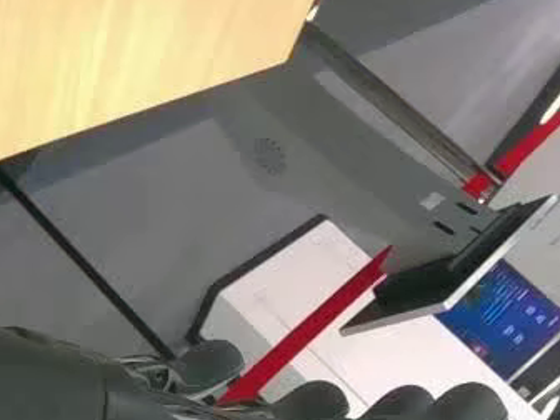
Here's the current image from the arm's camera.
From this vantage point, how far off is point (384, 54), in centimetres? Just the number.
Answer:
324.3
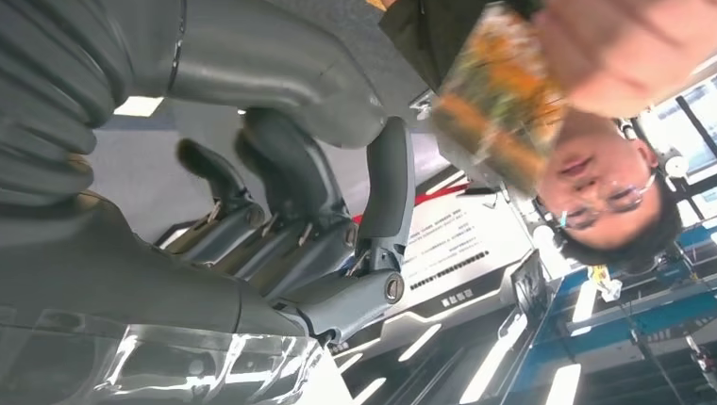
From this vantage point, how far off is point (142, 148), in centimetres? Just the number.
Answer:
211.7
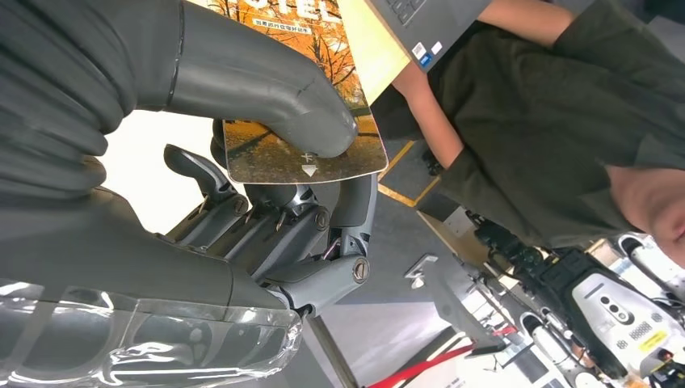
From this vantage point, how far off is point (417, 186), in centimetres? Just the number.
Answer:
236.6
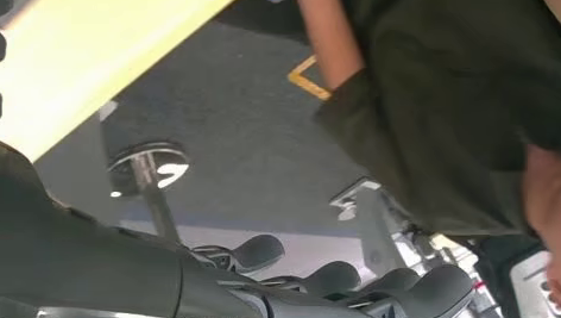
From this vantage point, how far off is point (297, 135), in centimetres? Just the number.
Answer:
256.6
